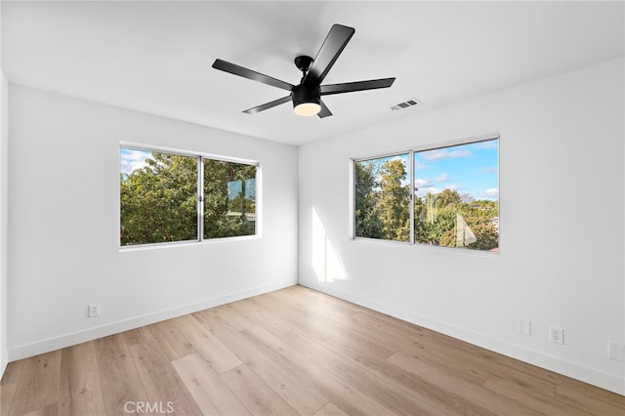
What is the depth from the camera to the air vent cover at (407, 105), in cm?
282.0
